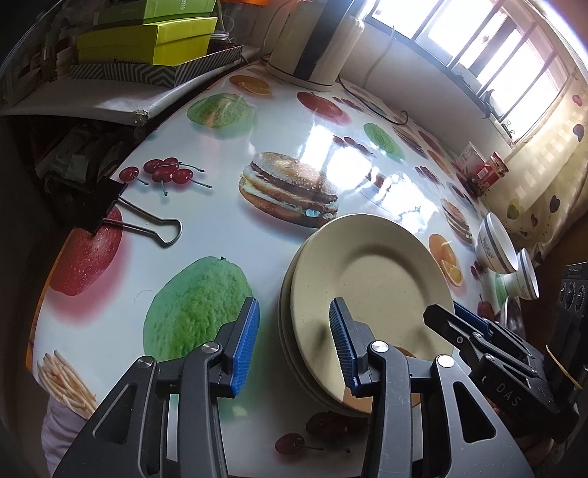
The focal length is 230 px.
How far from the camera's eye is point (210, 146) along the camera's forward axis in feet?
0.639

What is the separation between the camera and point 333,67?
0.319 m

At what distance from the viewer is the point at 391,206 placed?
0.248m

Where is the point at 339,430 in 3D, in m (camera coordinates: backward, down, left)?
(-0.116, 0.127, -0.033)

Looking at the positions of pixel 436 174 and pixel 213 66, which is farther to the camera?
pixel 436 174

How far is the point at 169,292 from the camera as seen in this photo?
0.416 feet

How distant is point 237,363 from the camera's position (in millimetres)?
72

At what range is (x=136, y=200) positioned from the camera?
144 millimetres

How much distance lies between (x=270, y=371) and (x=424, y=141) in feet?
1.994

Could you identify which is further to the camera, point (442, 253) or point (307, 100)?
point (307, 100)

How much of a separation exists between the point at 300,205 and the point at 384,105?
52.4 cm

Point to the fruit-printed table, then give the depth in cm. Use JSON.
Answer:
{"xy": [221, 228], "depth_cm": 16.1}

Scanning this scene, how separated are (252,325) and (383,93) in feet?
2.310

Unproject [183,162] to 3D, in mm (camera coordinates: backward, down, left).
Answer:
(-176, -76, 98)

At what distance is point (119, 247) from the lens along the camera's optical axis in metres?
0.125

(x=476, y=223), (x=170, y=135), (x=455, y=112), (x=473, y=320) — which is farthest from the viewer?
(x=455, y=112)

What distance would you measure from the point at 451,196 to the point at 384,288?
0.347 meters

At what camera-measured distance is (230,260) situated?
5.97 inches
